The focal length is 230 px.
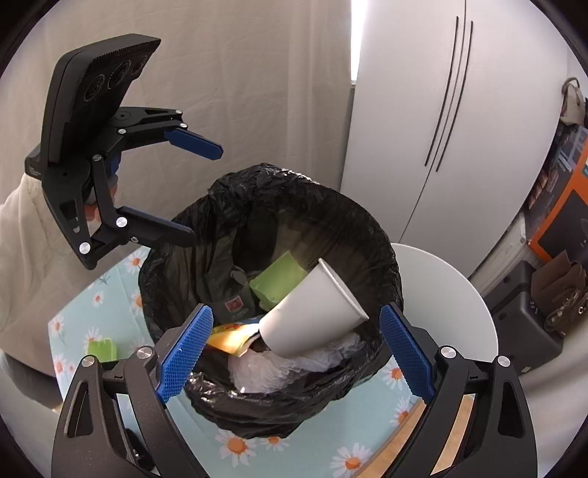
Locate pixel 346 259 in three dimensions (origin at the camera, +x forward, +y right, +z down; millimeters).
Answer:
(281, 67, 19)

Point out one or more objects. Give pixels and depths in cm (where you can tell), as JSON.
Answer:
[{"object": "white paper cup", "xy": [312, 320], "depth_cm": 18.5}, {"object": "yellow-green snack packet", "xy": [228, 336], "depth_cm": 21.2}, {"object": "green block", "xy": [101, 349]}, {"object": "black bag", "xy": [353, 221], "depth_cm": 24.4}, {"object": "white chair", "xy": [441, 294], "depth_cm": 32.5}]

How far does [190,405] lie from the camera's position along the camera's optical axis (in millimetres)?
244

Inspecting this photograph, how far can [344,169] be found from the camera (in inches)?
52.57

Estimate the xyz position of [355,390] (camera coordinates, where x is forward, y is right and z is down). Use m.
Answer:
(0.267, 0.090, 0.210)

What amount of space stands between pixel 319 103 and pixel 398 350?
1043mm

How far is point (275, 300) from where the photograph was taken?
11.66 inches

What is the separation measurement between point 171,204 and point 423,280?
0.734 metres

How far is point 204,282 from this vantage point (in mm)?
292

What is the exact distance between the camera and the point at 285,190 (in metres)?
0.266

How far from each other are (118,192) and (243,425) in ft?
2.161

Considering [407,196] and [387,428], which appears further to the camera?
[407,196]

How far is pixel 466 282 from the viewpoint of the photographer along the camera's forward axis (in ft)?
0.979

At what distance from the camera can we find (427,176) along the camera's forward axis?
95.5cm

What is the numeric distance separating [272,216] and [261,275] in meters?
0.083

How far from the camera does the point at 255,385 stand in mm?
206

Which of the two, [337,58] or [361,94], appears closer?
[337,58]

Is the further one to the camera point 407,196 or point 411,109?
point 407,196
